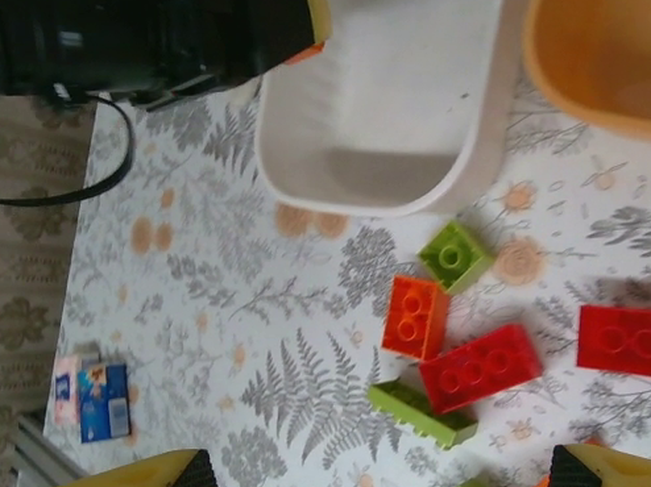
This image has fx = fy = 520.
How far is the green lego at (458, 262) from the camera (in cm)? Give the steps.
True span ~ 3.6 cm
Opposite edges: (434, 238), (476, 280)
Span in the image = sqrt((476 - 434)**2 + (280 - 238)**2) = 59 px
Distance = focal length * true span / span in the image = 520 * 3.6 / 59 = 31.7 cm
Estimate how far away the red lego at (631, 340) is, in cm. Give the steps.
True span ~ 3.0 cm
Opposite edges: (628, 372), (635, 309)
Span in the image = sqrt((635 - 628)**2 + (372 - 309)**2) = 63 px
Distance = focal length * true span / span in the image = 520 * 3.0 / 63 = 24.8 cm
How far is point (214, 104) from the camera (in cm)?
47.9
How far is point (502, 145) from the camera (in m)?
0.31
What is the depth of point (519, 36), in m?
0.28
